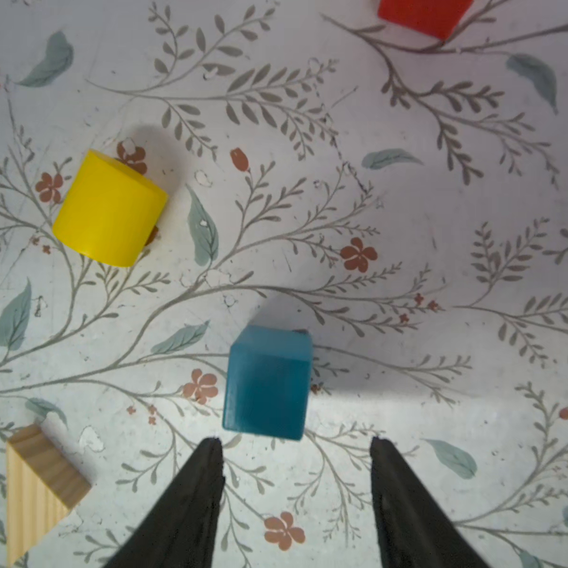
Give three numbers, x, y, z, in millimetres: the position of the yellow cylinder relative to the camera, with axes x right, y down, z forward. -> -62, -23, 109
